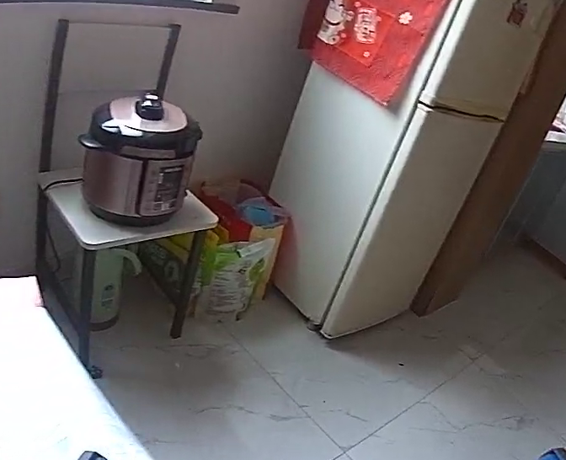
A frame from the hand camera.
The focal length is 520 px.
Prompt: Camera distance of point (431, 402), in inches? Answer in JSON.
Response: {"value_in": 63.2}

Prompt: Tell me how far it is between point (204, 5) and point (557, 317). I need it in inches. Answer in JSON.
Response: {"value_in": 87.8}

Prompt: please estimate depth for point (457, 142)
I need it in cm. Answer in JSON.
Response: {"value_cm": 148.4}

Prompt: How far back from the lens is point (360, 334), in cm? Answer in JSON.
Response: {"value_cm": 181.7}

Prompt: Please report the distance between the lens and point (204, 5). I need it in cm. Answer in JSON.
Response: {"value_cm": 139.1}

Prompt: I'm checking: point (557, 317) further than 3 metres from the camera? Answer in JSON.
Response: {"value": false}

